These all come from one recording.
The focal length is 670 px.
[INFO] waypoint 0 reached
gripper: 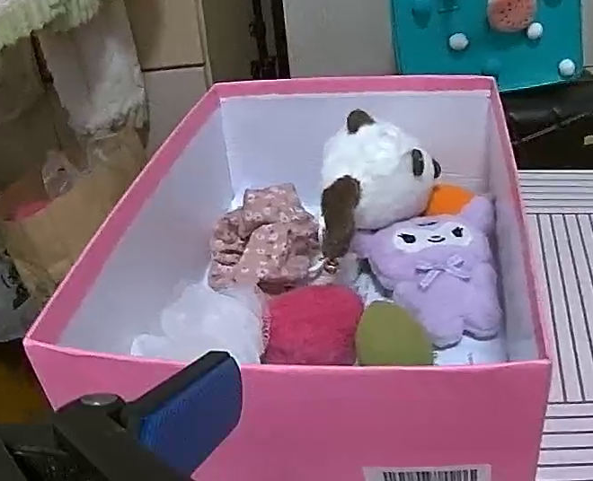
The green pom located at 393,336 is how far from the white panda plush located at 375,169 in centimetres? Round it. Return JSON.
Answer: {"estimate_cm": 11}
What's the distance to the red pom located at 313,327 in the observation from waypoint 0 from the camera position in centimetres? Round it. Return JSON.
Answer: {"estimate_cm": 35}
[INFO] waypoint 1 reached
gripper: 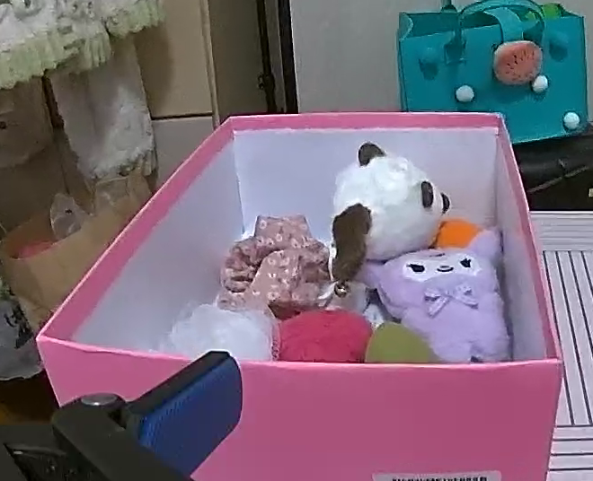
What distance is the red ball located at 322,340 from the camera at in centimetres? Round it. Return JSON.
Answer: {"estimate_cm": 35}
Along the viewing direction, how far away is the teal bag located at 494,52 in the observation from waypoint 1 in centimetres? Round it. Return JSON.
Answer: {"estimate_cm": 92}
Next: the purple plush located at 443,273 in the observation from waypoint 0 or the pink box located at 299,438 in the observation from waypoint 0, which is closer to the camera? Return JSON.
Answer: {"estimate": "pink box"}
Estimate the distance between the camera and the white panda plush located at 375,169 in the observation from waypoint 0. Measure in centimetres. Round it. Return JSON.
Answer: {"estimate_cm": 39}
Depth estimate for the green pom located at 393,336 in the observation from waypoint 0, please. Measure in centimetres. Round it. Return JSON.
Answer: {"estimate_cm": 33}
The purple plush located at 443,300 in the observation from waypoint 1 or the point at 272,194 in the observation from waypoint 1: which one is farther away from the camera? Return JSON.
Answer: {"estimate": "point at 272,194 in the observation from waypoint 1"}
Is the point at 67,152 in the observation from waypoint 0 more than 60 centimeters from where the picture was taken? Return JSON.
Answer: {"estimate": true}
